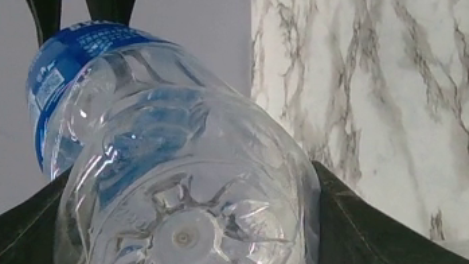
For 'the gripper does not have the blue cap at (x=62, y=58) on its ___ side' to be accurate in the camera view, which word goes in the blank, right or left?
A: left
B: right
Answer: B: right
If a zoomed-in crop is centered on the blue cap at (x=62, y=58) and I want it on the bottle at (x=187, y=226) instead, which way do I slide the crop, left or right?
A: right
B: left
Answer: A: right
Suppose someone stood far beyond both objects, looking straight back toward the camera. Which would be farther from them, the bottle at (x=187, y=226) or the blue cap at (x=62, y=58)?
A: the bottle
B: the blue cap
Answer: A: the bottle
